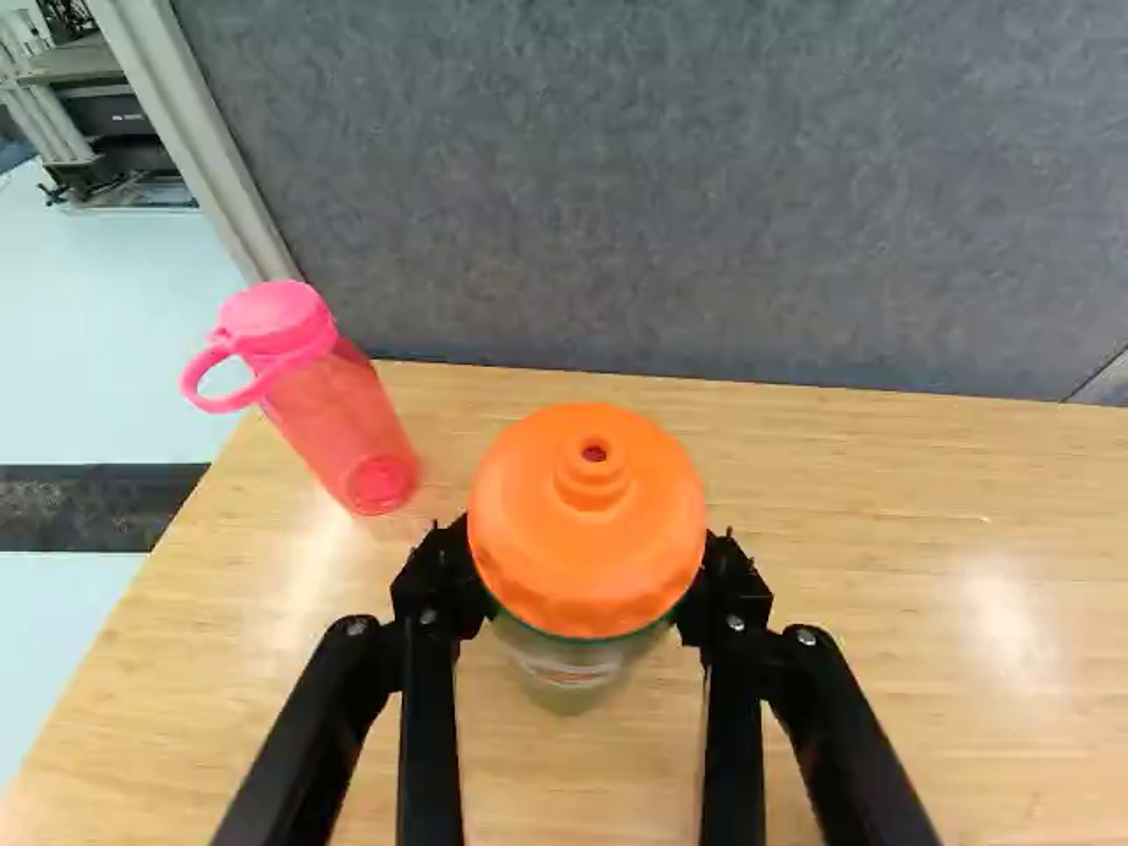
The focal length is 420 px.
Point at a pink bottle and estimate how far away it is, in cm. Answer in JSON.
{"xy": [314, 386], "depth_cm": 23.1}
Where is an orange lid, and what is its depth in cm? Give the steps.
Location: (586, 515)
Edges: (470, 529), (704, 512)
Span in the image = sqrt((704 - 470)**2 + (529 - 512)**2) = 235 px
Actual span ~ 6.4 cm
Depth = focal length * actual span / span in the image = 420 * 6.4 / 235 = 11.4 cm
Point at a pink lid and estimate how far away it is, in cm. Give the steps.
Location: (275, 325)
Edges: (224, 303), (274, 378)
Span in the image = sqrt((274 - 224)**2 + (378 - 303)**2) = 90 px
Actual span ~ 4.7 cm
Depth = focal length * actual span / span in the image = 420 * 4.7 / 90 = 21.9 cm
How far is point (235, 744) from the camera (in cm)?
23.7
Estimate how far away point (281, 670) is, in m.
0.262
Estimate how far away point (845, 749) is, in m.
0.090
